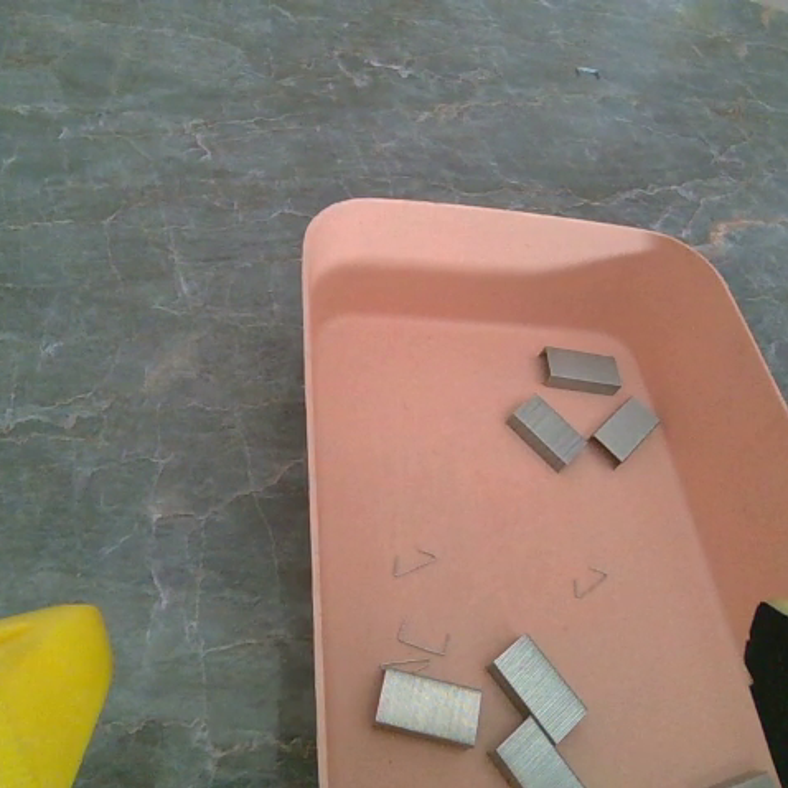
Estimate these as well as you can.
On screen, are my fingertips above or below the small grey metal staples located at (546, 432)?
Below.

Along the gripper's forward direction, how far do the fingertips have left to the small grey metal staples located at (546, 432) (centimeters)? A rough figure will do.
11 centimeters.

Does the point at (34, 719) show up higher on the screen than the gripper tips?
No.

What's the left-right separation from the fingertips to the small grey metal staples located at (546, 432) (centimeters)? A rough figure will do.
Right: 4 centimeters.

